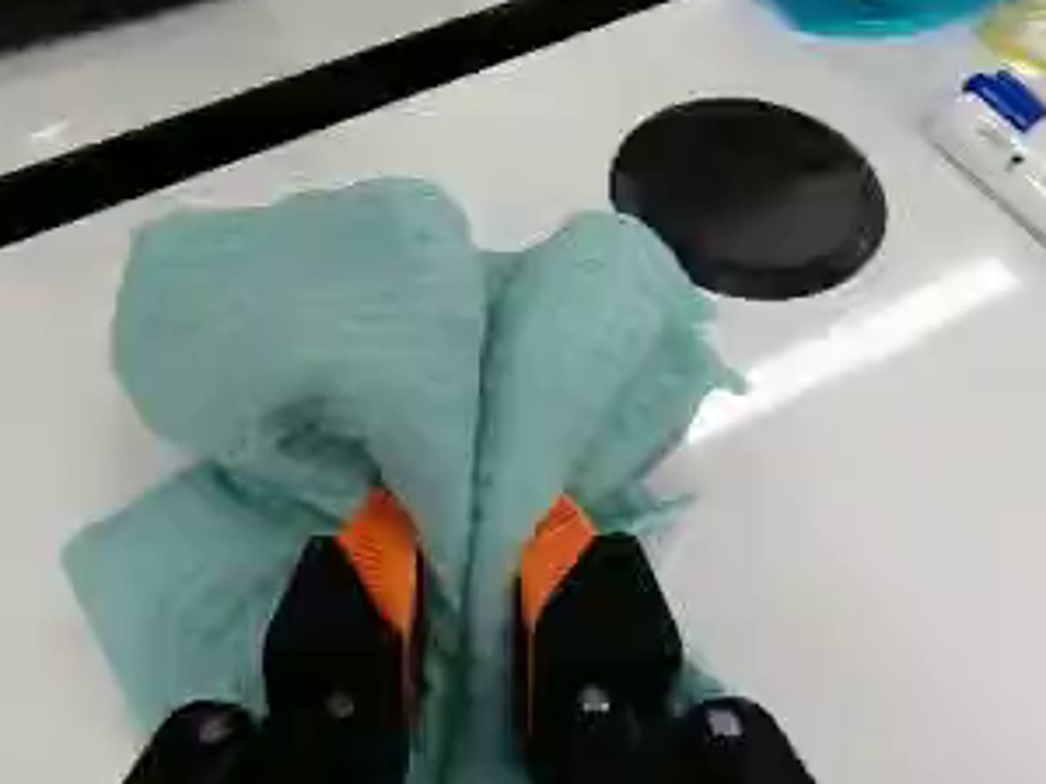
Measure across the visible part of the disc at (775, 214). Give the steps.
Actual size: about 8.7 cm
Edge pixels: (662, 111), (846, 279)
Size in pixels = sqrt((846 - 662)^2 + (279 - 111)^2) = 249 px
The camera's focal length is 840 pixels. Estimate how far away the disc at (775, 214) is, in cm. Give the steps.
Depth = focal length * actual size / size in pixels = 840 * 8.7 / 249 = 29.3 cm
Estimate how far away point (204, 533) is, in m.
0.195
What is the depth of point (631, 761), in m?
0.117
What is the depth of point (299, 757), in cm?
11.8
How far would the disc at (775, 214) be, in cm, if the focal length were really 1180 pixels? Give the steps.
Depth = focal length * actual size / size in pixels = 1180 * 8.7 / 249 = 41.2 cm
